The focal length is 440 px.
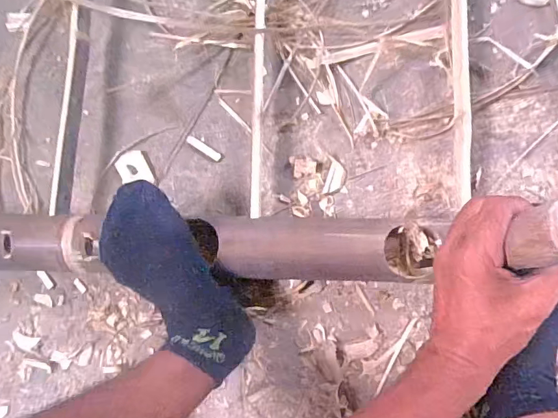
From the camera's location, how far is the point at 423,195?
0.530 meters

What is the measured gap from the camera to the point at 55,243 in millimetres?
490

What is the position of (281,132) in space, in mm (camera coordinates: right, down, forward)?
(3, -96, 557)

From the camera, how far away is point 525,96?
0.529 metres

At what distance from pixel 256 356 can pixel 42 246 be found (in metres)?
0.278

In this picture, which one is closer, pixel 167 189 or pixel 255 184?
pixel 255 184

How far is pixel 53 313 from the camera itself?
561 millimetres

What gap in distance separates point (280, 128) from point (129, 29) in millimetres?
237

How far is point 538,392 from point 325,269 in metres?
0.222

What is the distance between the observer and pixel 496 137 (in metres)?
0.527

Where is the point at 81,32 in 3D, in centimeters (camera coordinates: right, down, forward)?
(-24.7, -22.2, 55.2)

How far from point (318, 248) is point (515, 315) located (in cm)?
20.5

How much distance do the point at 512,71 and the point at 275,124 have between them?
29.1cm

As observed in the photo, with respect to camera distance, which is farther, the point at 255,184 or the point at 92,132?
the point at 92,132

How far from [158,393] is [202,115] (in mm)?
338

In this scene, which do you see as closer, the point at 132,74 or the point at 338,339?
the point at 338,339

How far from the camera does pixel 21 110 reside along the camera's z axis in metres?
0.587

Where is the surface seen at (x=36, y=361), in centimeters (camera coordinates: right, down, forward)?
(-30.5, 19.2, 55.5)

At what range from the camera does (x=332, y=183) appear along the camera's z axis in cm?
53.7

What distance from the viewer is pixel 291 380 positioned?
0.531 m

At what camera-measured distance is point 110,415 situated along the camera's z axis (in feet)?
1.061
